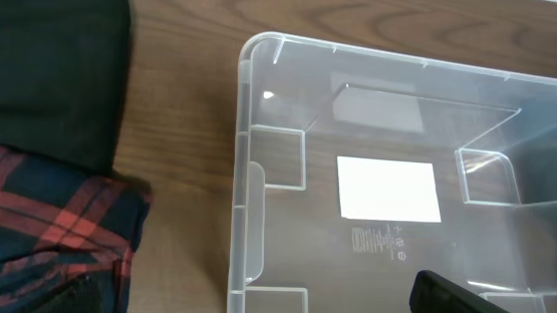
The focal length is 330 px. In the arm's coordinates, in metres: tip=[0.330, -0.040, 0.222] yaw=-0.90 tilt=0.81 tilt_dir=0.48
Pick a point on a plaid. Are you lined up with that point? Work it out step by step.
Plaid: pixel (33, 223)
Spot straight below the gripper: (199, 286)
Error right in the picture ≈ -0.136 m
Error up in the picture ≈ 0.044 m
Picture right, in the arm's axes = (cos(yaw), sin(yaw)) = (cos(-0.90), sin(-0.90)) = (0.622, -0.783)
Picture up, in the arm's axes = (-sin(yaw), cos(yaw)) = (0.783, 0.622)
Move = error right * picture right + error up * picture up = -0.136 * (0.622, -0.783) + 0.044 * (0.783, 0.622) = (-0.050, 0.134) m
Target = tip + move = (0.330, -0.040) + (-0.050, 0.134) = (0.280, 0.094) m
Distance to move = sqrt((-0.050)^2 + 0.134^2) = 0.143 m
Lined up (within 0.02 m)? 0.143 >= 0.02, so no
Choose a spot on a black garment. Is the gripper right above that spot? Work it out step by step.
Black garment: pixel (27, 51)
Spot straight below the gripper: (199, 286)
Error right in the picture ≈ -0.173 m
Error up in the picture ≈ 0.201 m
Picture right, in the arm's axes = (cos(yaw), sin(yaw)) = (cos(-0.90), sin(-0.90)) = (0.622, -0.783)
Picture up, in the arm's axes = (-sin(yaw), cos(yaw)) = (0.783, 0.622)
Move = error right * picture right + error up * picture up = -0.173 * (0.622, -0.783) + 0.201 * (0.783, 0.622) = (0.050, 0.260) m
Target = tip + move = (0.330, -0.040) + (0.050, 0.260) = (0.380, 0.220) m
Distance to move = sqrt(0.050^2 + 0.260^2) = 0.265 m
Lined up (within 0.02 m)? 0.265 >= 0.02, so no
